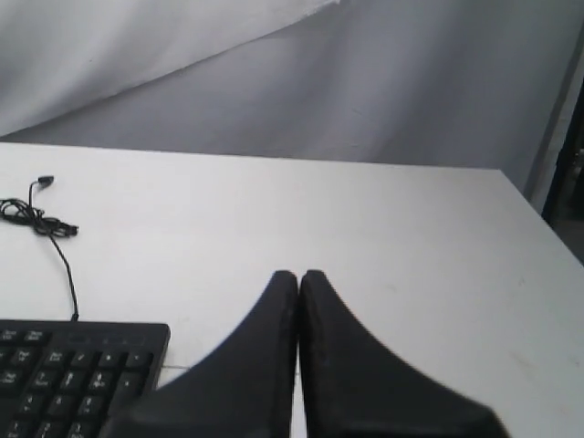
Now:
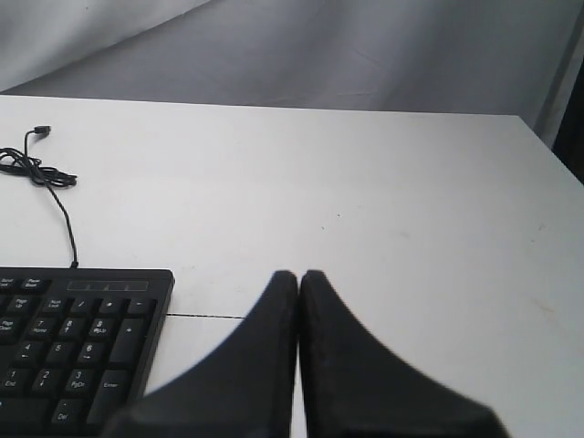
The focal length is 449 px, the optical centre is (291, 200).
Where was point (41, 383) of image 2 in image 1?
[42, 435]
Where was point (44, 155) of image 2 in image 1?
[46, 205]
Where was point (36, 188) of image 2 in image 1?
[38, 238]
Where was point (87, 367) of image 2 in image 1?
[86, 420]
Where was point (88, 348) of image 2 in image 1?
[88, 401]
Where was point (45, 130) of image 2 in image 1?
[48, 179]
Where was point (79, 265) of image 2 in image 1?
[80, 318]
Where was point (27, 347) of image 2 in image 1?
[30, 399]
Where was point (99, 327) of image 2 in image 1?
[98, 380]
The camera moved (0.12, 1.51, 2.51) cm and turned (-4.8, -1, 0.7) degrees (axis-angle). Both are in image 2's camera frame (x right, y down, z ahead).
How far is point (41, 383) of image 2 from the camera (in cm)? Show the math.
Match in image 1: (42, 435)
Lens distortion: small
With the camera's turn undone = (42, 435) rotated by (4.8, 1, -0.7) degrees = (64, 390)
Parallax in x = 64 − 41 = 23 px
Pixels from centre = 64 − 291 = -227 px
Depth = (focal length × move right − pixels from centre × move ahead) ÷ parallax = (449 × 0.12 − (-227) × 2.51) ÷ 23 = (53.88 − (-569.77)) ÷ 23 = 623.65 ÷ 23 = 27.1 cm
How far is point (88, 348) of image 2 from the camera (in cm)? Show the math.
Match in image 1: (88, 401)
Lens distortion: small
With the camera's turn undone = (88, 401) rotated by (4.8, 1, -0.7) degrees = (106, 358)
Parallax in x = 106 − 88 = 18 px
Pixels from centre = 106 − 291 = -185 px
Depth = (focal length × move right − pixels from centre × move ahead) ÷ parallax = (449 × 0.12 − (-185) × 2.51) ÷ 18 = (53.88 − (-464.35)) ÷ 18 = 518.23 ÷ 18 = 28.8 cm
